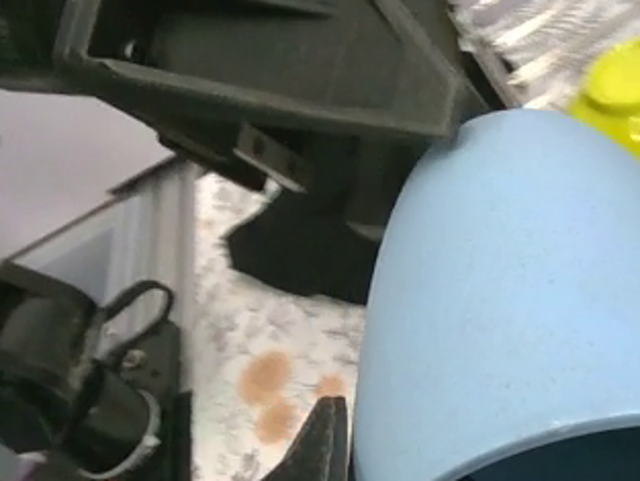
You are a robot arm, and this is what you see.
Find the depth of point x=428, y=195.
14.9 centimeters
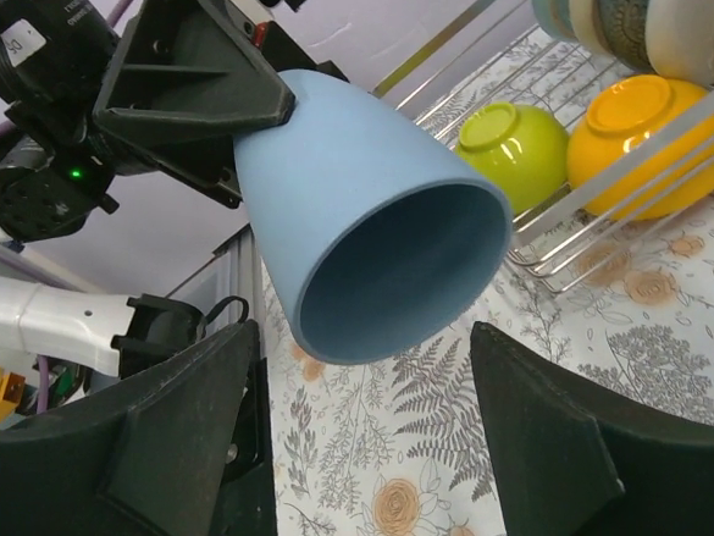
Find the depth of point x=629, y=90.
32.6 centimeters
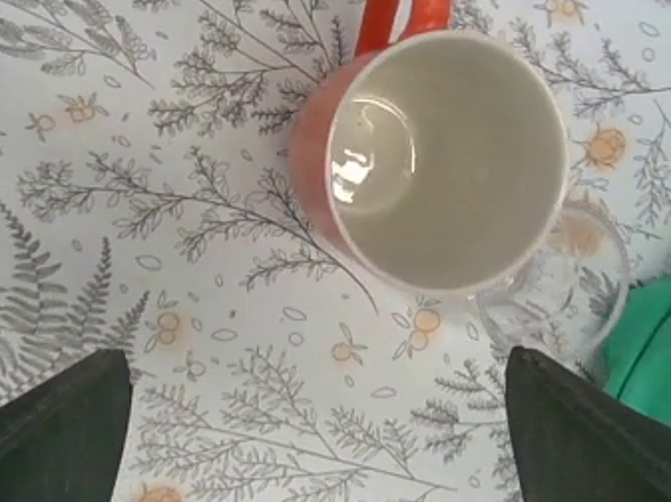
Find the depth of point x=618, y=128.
37.2 centimeters
